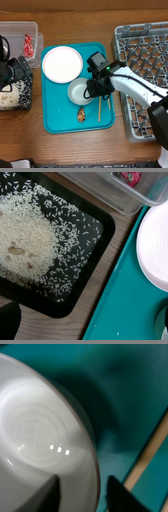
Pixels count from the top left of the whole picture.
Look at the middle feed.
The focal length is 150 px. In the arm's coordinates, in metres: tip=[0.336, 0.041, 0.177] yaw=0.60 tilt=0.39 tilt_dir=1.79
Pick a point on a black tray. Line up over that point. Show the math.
Black tray: at (99, 222)
Going straight down, the gripper lands at: (78, 265)
Error right in the picture ≈ 0.038 m
Error up in the picture ≈ 0.076 m
Picture right, in the arm's axes = (cos(yaw), sin(yaw)) = (cos(0.60), sin(0.60)) = (0.825, 0.565)
Picture up, in the arm's axes = (-sin(yaw), cos(yaw)) = (-0.565, 0.825)
Move = error right × picture right + error up × picture up = 0.038 × (0.825, 0.565) + 0.076 × (-0.565, 0.825) = (-0.012, 0.084) m
Goal = tip + move = (0.336, 0.041) + (-0.012, 0.084) = (0.324, 0.125) m
Distance to move = √((-0.012)² + 0.084²) = 0.085 m
Already lined up (within 0.02 m)? 0.085 ≥ 0.02, so no
